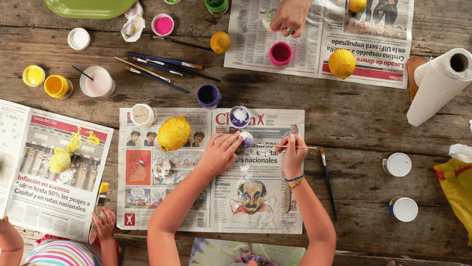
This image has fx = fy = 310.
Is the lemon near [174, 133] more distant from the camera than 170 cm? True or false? false
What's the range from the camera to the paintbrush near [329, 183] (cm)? The depth is 89.0 cm.
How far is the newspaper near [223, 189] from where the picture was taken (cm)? Estimated at 90.3 cm.
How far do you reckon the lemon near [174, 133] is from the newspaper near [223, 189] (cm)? roughly 22.1 cm
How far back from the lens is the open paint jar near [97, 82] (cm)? I'd estimate 92.6 cm.
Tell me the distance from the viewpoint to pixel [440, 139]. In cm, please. It's roughly 90.0 cm from the lens.
